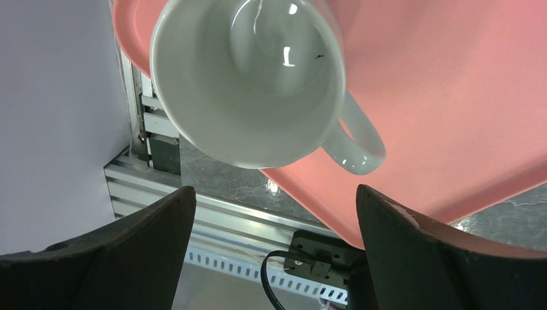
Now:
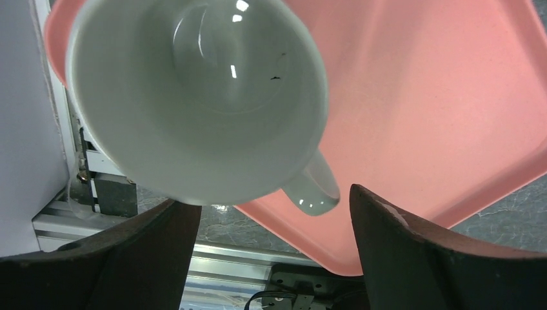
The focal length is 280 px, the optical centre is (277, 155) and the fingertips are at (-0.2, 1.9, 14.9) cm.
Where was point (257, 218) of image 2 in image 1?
[281, 185]
